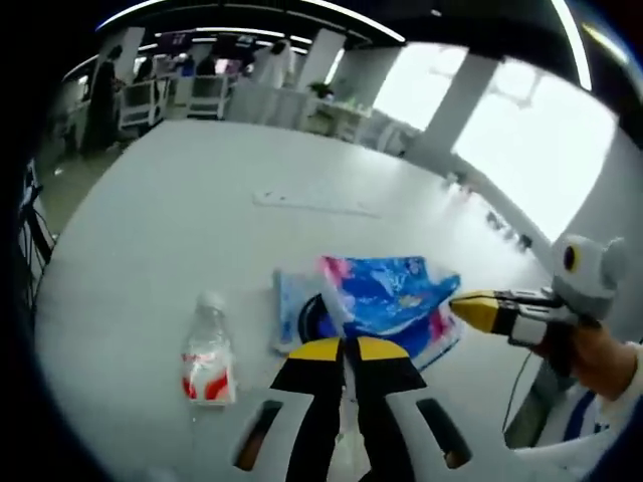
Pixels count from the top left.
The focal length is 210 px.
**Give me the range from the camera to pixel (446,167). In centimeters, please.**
243.8 centimeters

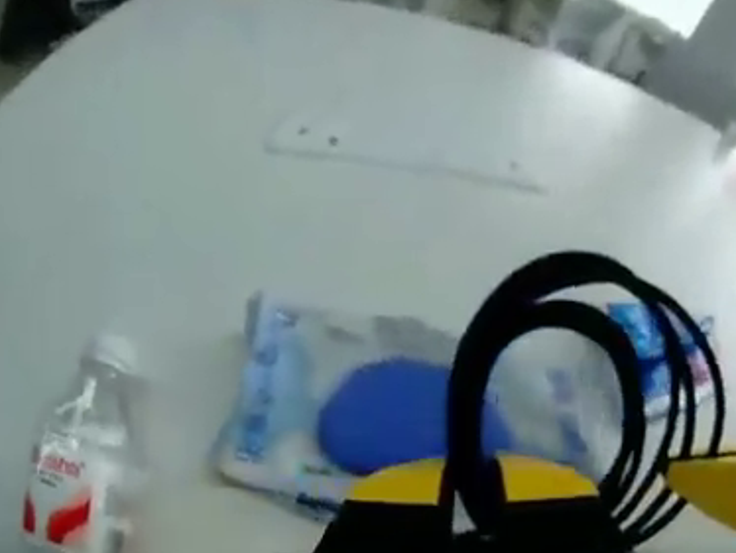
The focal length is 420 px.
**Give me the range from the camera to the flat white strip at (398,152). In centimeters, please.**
40.7 centimeters

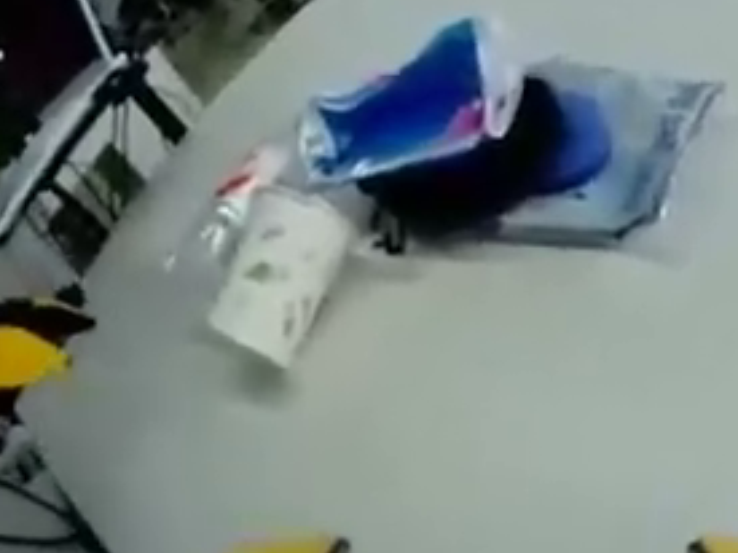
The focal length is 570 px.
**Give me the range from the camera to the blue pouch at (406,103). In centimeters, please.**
31.9 centimeters

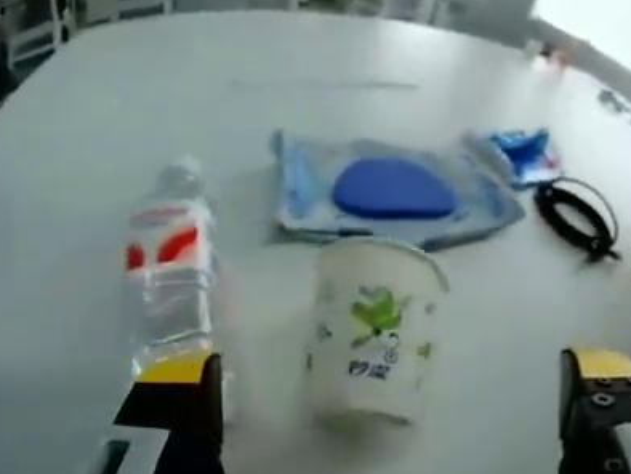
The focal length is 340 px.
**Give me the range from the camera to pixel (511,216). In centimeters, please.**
26.4 centimeters

